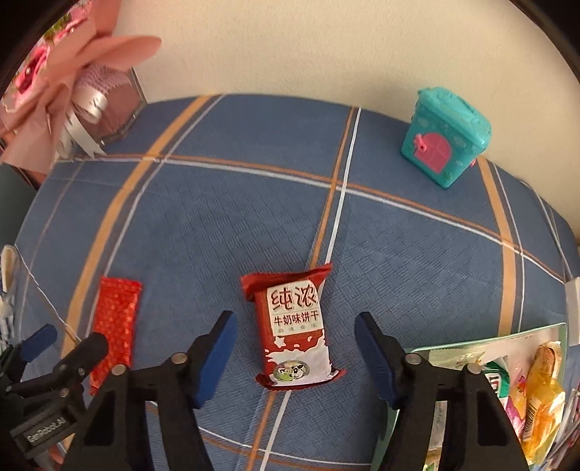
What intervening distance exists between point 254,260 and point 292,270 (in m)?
0.03

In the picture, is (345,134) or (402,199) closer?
(402,199)

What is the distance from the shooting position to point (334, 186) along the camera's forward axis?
19.2 centimetres

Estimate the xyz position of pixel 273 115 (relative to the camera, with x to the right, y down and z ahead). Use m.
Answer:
(-0.024, -0.173, 0.236)

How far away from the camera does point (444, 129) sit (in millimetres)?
146

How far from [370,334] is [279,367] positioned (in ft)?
0.20

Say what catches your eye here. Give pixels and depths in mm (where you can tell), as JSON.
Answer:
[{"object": "red-and-white biscuit pack", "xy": [295, 333], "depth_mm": 130}, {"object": "green tray", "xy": [544, 332]}, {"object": "blue plaid tablecloth", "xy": [217, 225], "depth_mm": 180}]

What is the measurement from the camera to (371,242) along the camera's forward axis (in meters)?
0.17

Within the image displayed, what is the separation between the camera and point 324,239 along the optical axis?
173 mm

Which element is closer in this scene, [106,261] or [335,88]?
[106,261]

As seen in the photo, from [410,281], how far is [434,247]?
0.145 feet

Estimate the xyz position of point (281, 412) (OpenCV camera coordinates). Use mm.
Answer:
(-9, 112, 130)

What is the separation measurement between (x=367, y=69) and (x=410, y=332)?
0.30 metres

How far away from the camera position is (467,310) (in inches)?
5.87

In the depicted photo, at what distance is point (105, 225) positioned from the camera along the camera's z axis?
0.606ft

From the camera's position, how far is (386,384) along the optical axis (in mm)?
69

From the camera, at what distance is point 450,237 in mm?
174

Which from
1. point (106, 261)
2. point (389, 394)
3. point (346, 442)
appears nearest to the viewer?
point (389, 394)
